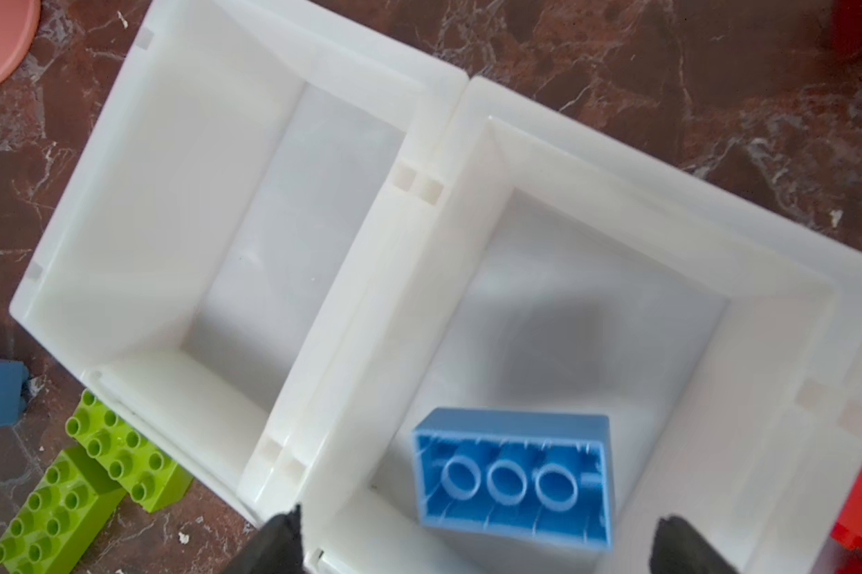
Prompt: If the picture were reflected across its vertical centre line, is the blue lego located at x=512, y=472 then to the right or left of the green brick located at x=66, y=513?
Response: left

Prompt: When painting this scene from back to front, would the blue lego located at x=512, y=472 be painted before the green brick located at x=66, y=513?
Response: no

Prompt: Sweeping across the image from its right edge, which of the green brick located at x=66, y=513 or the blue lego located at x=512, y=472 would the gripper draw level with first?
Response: the blue lego

